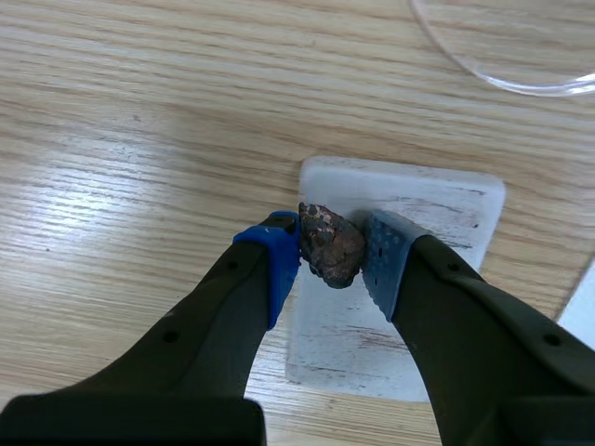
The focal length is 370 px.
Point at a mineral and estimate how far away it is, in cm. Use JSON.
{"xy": [327, 242], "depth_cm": 12.8}
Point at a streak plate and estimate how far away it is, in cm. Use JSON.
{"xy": [429, 200], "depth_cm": 11.0}
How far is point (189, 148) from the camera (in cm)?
12.5
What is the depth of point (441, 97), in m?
0.108
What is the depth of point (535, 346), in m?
0.070
